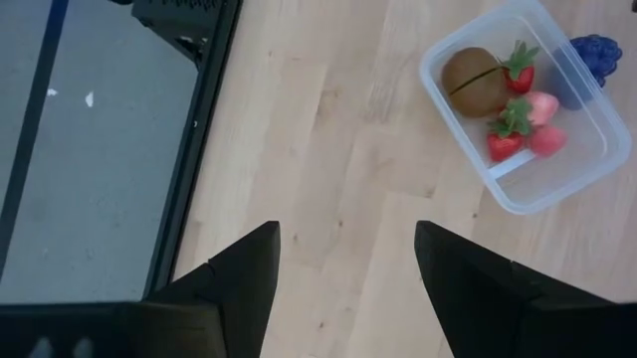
Tell me the distance from the viewpoint to the spot at pixel (541,93). Report lengths in m. No need to be exact. Digits only.
Answer: 0.3
Which has more distance from the camera: the spot at pixel (438,195) or the spot at pixel (115,296)?
Answer: spot at pixel (115,296)
Depth reading at the spot at pixel (96,108) in m? No need to be exact. Digits only.
Answer: 1.3
Distance of the spot at pixel (23,76) from the lens in m? No need to be exact. Digits only.
Answer: 1.3
Order the spot at pixel (71,105) and the spot at pixel (476,315) by distance to the camera: which is closest?
Answer: spot at pixel (476,315)
If you measured straight from the spot at pixel (438,195) to the spot at pixel (476,315) with a ruler, what would you get in m? No need to be exact. Digits only.
Answer: 0.3
